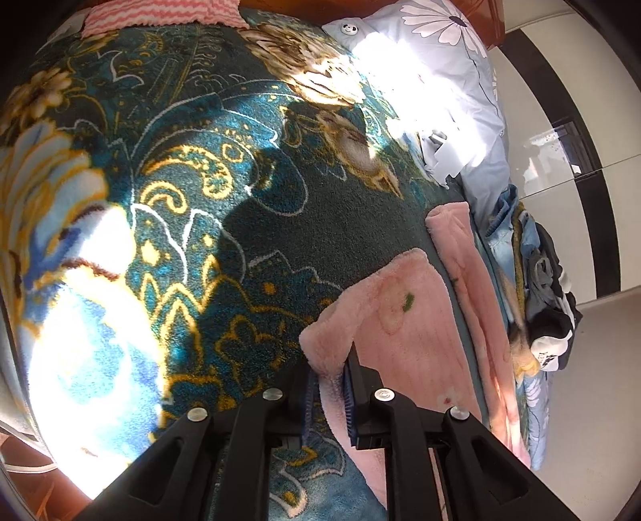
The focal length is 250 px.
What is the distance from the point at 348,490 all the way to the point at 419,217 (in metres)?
0.299

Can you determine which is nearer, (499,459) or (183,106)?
(499,459)

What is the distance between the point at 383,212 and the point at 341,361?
178mm

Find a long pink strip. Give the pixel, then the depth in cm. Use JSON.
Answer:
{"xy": [464, 272], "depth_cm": 29.7}

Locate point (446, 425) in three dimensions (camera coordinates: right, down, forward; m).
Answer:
(0.040, 0.047, 0.064)

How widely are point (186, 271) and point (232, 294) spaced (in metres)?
0.028

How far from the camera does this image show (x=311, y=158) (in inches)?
7.59

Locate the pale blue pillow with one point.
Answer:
(441, 71)

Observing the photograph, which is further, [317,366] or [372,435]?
[317,366]

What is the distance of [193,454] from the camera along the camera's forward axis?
0.047 metres

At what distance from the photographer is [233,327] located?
0.400ft

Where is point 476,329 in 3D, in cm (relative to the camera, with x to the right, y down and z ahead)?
(22.1, 6.9, 30.3)

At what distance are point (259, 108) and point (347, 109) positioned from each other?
5.57 inches

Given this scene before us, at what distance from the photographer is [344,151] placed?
0.743ft

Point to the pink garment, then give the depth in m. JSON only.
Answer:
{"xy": [404, 332], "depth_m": 0.177}

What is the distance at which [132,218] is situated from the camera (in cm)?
9.5

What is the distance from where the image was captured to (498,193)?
0.380 m

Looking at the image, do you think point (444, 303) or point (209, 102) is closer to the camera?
point (209, 102)

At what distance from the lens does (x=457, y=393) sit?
0.207 metres

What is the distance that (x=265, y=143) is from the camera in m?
0.164
